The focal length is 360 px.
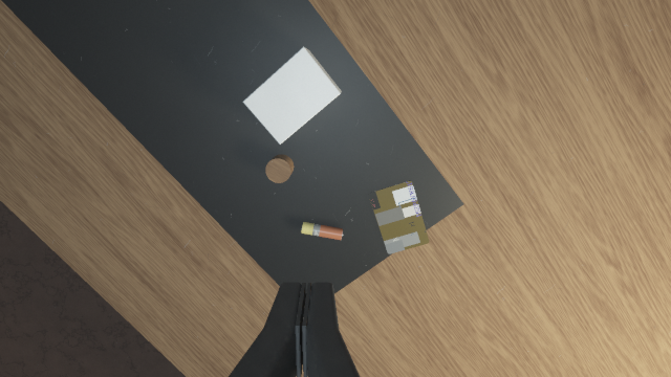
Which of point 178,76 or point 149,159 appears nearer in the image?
point 178,76

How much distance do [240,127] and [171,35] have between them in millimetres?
120

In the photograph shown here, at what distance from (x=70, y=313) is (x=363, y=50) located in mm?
1464

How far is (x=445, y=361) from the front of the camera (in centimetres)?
50.6

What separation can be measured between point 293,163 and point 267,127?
0.07 meters

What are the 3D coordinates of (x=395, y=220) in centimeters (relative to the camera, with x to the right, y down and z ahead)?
(7.4, 3.9, 44.1)

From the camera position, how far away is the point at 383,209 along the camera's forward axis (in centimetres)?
43.8

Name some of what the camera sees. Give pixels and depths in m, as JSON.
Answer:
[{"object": "battery", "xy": [322, 230], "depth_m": 0.435}, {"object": "block", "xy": [293, 95], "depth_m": 0.349}, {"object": "card", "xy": [398, 217], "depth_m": 0.440}, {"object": "cylinder", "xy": [279, 169], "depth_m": 0.404}]

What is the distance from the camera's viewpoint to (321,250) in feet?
1.50

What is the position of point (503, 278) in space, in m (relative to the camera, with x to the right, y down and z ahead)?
(0.217, 0.116, 0.463)

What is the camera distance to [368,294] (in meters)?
0.48

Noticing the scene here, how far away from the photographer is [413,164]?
0.42 m

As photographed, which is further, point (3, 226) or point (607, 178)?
point (3, 226)

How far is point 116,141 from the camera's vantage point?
42.7 cm

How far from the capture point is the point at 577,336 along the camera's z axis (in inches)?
19.13

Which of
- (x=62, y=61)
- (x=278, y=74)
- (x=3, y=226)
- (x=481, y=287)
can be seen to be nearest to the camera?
(x=278, y=74)

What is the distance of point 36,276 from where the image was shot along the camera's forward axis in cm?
125.0

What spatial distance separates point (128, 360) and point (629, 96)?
64.40 inches
